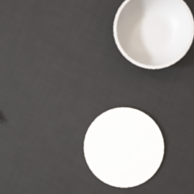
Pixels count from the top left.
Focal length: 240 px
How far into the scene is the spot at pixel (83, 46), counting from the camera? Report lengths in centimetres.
27.4 centimetres

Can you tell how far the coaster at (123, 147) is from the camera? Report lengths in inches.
10.5 inches

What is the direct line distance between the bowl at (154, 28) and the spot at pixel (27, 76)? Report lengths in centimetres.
15.5 centimetres

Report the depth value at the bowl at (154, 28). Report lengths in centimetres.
26.4 centimetres

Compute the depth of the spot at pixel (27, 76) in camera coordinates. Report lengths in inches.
11.0 inches

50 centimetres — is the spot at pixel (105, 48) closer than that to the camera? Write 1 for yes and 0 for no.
1

